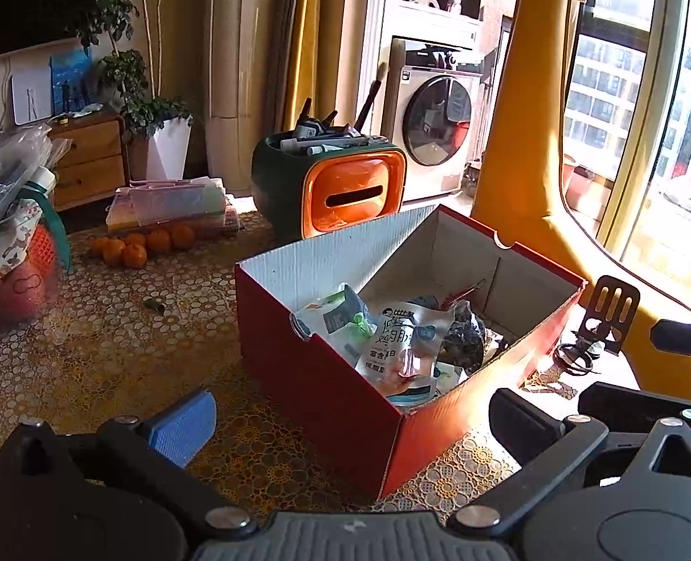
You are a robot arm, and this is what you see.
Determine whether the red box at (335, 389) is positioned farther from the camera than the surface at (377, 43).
No.

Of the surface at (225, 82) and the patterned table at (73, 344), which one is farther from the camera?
The surface at (225, 82).

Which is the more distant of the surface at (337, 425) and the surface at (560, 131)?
The surface at (560, 131).

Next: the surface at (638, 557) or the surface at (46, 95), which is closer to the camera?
The surface at (638, 557).

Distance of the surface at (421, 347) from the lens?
34.5 cm.

